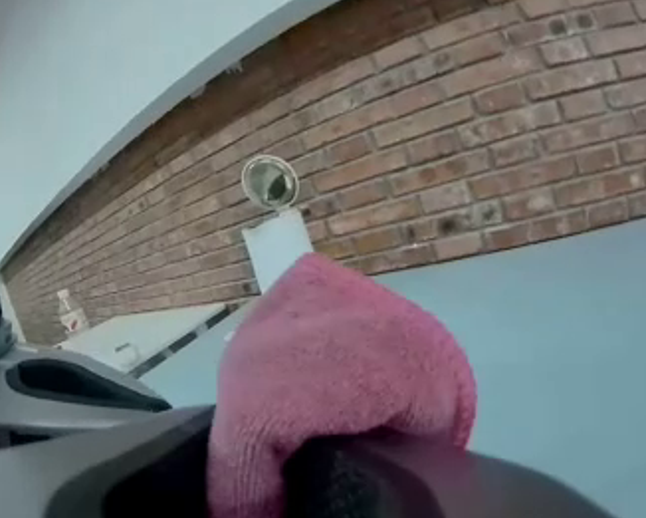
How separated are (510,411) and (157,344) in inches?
30.73

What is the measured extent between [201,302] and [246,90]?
74.3 centimetres

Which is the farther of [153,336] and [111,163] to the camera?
[111,163]

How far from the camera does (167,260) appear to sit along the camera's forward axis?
1.045 m

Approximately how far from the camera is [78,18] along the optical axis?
730 mm

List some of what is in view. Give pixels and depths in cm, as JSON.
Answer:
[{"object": "cloth", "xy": [339, 356], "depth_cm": 8.8}]

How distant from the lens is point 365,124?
695 millimetres

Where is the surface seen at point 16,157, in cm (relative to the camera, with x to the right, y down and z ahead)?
(-178.0, -63.0, 114.3)

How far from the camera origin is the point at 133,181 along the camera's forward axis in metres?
1.012

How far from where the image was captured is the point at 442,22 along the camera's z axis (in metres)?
0.573

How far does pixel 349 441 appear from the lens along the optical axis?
0.265ft

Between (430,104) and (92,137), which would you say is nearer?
(430,104)

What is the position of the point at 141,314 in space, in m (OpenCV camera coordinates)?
(-0.794, 0.253, 1.149)

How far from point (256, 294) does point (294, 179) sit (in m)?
0.438

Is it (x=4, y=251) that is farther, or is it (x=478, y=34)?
(x=4, y=251)

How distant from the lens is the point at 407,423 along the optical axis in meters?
0.085

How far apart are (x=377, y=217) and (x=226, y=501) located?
0.712 meters

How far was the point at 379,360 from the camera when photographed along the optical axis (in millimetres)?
88
